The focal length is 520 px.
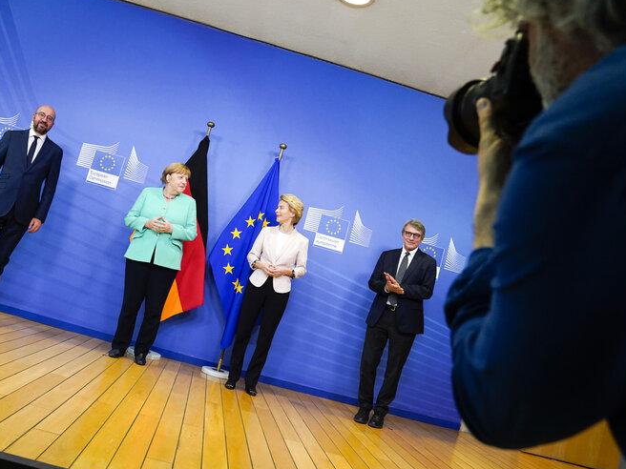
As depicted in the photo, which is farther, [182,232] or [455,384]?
[182,232]

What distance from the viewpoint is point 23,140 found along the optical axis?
3786mm

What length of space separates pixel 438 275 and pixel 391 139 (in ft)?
4.44

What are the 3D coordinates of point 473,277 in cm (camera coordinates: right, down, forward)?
(15, 4, 48)

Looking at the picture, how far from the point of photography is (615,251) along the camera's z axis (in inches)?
13.9

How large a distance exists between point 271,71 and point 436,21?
5.17 feet

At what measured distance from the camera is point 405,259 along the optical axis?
14.0 ft

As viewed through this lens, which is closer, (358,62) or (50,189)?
(50,189)

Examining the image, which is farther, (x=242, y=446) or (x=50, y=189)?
(x=50, y=189)

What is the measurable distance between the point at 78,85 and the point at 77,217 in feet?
3.85

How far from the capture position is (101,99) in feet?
14.8

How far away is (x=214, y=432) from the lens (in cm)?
251

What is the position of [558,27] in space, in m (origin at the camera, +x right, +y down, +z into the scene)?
(0.22, -0.19, 0.47)

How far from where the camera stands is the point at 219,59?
4667mm

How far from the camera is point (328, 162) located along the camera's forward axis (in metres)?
4.74

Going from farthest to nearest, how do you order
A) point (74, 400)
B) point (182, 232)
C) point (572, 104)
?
point (182, 232)
point (74, 400)
point (572, 104)

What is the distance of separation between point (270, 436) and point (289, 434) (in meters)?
0.19

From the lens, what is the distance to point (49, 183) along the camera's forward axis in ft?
12.6

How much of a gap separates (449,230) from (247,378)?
93.0 inches

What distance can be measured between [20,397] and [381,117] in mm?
3732

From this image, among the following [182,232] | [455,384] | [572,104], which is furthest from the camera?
[182,232]

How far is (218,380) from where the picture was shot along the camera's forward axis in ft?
12.8

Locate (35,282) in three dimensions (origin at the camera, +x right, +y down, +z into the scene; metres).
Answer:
(-2.33, 0.40, 4.30)
